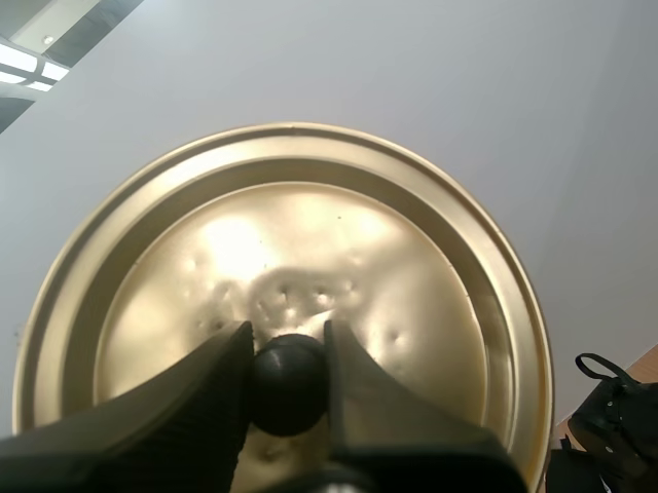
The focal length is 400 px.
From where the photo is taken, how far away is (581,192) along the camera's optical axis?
1.709 feet

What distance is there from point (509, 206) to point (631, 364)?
1.180 feet

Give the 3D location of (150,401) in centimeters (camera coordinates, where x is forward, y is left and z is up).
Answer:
(7.4, 3.5, -2.9)

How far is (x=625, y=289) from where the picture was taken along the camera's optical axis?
1.909ft

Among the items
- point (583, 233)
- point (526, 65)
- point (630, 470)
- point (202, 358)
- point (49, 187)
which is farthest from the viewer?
point (583, 233)

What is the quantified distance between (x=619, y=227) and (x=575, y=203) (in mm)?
86

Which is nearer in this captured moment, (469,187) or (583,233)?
(469,187)

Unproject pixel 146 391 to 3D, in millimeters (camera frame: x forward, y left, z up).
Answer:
(78, 37, -29)

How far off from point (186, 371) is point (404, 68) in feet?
1.37

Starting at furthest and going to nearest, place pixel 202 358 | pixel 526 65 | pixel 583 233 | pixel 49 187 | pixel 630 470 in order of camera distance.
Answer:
pixel 583 233 > pixel 526 65 > pixel 49 187 > pixel 630 470 > pixel 202 358

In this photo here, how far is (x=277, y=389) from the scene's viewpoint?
0.12 meters

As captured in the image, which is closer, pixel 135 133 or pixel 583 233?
pixel 135 133

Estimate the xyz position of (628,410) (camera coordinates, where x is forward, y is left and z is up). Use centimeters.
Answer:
(31.4, -23.2, -13.1)

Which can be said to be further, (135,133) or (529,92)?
(529,92)

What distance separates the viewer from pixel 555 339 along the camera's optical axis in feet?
1.91

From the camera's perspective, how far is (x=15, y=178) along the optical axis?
385 mm

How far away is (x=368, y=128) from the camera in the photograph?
440mm

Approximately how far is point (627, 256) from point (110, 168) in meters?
0.67

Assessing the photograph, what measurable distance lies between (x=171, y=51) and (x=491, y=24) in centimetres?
33.9

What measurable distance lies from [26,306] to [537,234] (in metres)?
0.61

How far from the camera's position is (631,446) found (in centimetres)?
31.1

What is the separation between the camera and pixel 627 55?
48.1cm

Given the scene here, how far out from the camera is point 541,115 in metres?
0.48
